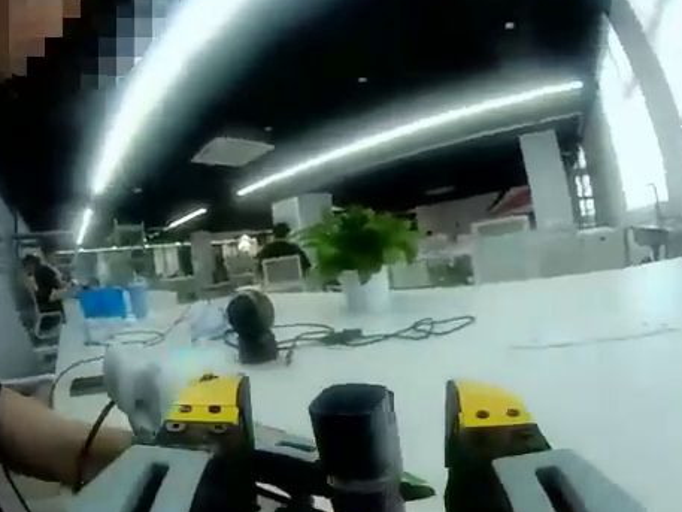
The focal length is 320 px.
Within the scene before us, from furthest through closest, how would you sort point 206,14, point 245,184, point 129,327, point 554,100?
1. point 245,184
2. point 554,100
3. point 206,14
4. point 129,327

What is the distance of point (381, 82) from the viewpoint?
9.809ft

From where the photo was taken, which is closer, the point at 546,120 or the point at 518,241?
the point at 518,241

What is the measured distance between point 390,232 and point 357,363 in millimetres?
444

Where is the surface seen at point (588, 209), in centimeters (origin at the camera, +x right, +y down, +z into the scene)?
(417.7, -70.2, 410.0)

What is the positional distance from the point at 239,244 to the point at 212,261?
588 mm

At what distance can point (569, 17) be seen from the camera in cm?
171.4

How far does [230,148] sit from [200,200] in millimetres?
2013

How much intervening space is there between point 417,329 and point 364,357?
17.6cm

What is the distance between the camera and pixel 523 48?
231.4 cm

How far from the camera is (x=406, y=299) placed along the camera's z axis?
1.09 metres

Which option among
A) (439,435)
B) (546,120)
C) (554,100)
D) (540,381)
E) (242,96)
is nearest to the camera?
(439,435)

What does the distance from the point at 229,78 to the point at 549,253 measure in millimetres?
2953

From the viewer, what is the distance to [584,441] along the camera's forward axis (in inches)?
6.95

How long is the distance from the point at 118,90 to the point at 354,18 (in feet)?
7.61

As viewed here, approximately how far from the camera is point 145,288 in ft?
4.09

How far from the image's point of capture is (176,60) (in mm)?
2069

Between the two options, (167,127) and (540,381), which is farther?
(167,127)

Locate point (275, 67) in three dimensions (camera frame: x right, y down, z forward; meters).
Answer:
(-0.641, -1.734, 2.525)

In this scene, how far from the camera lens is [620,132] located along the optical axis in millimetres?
2299

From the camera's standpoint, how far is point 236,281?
17.191ft

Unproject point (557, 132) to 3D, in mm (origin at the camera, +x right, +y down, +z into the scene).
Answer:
(3693, -2067, 4168)

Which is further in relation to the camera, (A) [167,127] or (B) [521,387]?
(A) [167,127]
